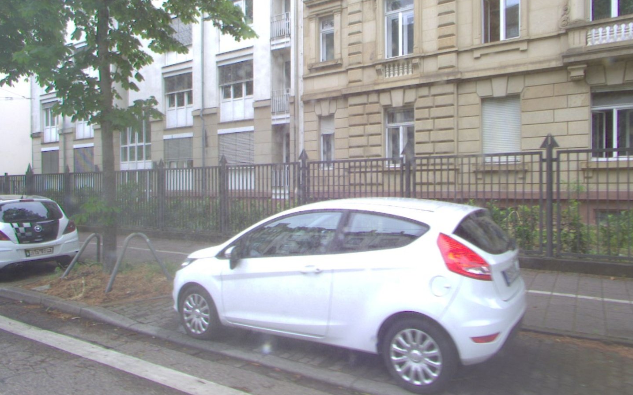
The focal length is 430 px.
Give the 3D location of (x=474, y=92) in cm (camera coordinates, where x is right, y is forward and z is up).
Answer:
(500, 1347, 319)

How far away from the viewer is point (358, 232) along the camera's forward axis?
4.07 metres

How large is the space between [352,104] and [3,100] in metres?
31.6

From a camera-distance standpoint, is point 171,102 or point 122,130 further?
point 171,102

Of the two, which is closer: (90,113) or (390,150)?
(90,113)

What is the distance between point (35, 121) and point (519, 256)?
3256cm

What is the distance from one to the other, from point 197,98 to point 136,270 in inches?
569

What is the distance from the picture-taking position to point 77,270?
7.31 meters

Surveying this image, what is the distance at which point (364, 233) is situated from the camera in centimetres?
415

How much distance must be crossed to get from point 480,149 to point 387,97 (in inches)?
142

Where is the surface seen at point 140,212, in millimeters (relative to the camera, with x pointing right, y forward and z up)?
(-5549, 13883, -454)

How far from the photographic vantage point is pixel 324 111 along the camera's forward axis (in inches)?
651

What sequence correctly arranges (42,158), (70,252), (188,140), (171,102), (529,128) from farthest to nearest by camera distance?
(42,158), (171,102), (188,140), (529,128), (70,252)

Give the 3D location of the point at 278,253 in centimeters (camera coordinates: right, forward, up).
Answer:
(-38, 442, -54)

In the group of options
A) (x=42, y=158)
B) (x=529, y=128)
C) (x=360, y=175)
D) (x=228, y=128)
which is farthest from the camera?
(x=42, y=158)

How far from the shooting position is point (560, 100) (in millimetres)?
12131

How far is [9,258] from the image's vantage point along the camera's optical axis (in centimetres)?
793

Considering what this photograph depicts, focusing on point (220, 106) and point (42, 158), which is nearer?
point (220, 106)

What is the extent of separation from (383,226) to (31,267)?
317 inches

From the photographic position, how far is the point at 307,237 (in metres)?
5.71

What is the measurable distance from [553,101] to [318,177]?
8.34 meters

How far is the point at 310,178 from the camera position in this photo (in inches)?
389

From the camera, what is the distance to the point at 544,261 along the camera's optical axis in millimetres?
7114
